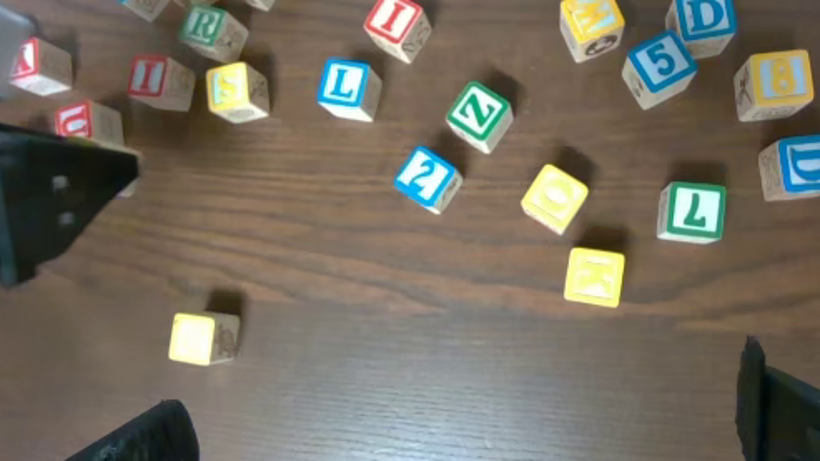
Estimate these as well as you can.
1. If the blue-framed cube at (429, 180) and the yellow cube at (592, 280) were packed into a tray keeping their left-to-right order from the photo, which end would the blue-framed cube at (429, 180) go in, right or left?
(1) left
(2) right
(1)
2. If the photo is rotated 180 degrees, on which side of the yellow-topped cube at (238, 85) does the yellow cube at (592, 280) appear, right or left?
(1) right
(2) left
(2)
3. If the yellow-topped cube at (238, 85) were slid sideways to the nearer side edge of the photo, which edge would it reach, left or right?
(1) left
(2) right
(1)
